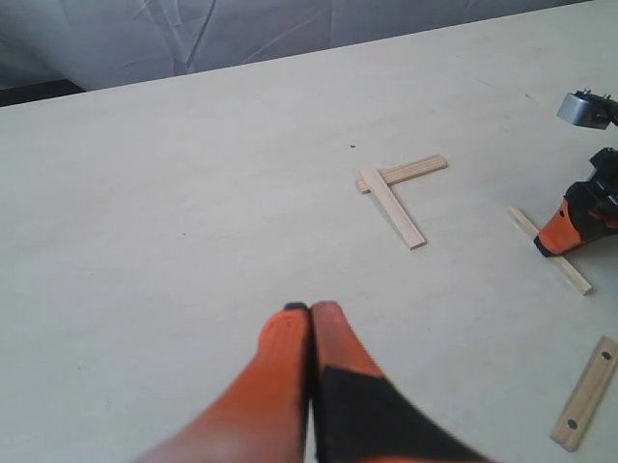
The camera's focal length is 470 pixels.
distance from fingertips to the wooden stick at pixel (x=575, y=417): 369 mm
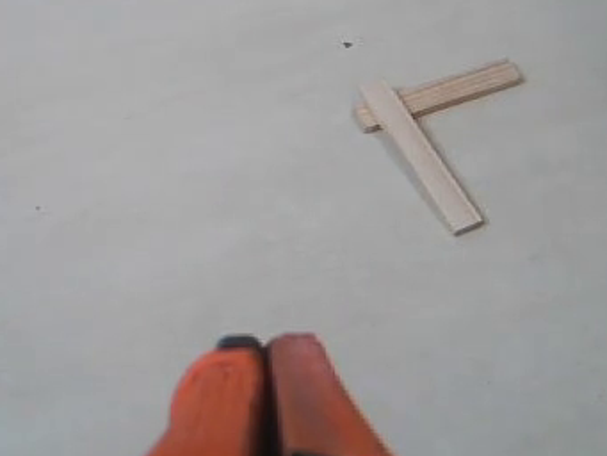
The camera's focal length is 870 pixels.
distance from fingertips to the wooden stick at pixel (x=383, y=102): 428 mm
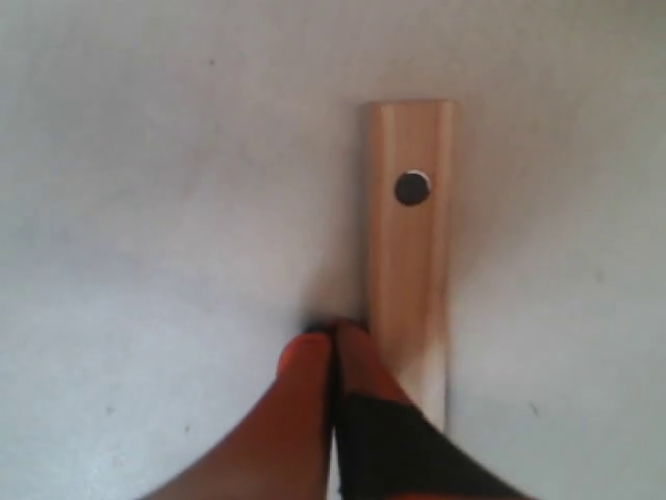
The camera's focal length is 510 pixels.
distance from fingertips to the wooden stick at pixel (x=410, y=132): 57 mm
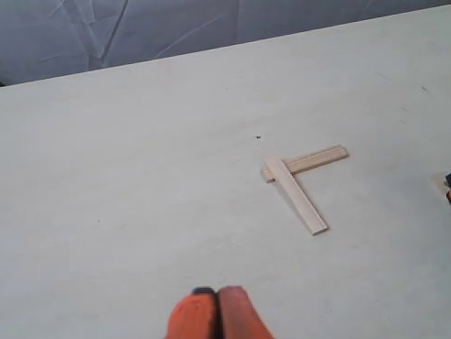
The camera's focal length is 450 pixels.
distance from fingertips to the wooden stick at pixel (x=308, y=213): 391 mm
